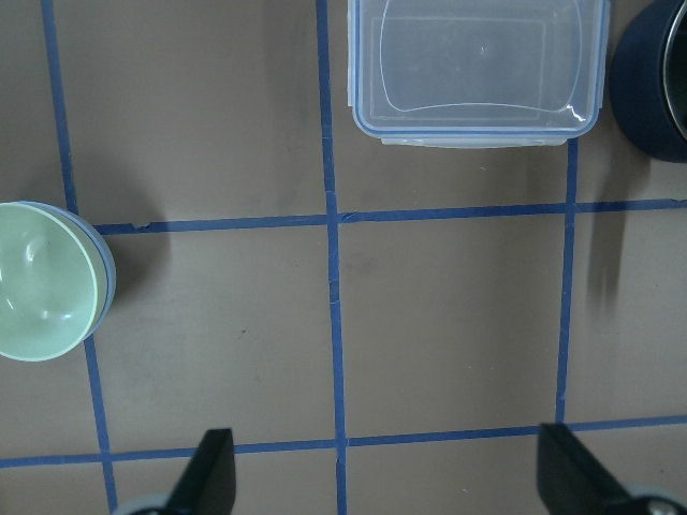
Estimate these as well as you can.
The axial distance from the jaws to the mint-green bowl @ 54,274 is 31.4 cm.
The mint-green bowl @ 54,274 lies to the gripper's left.
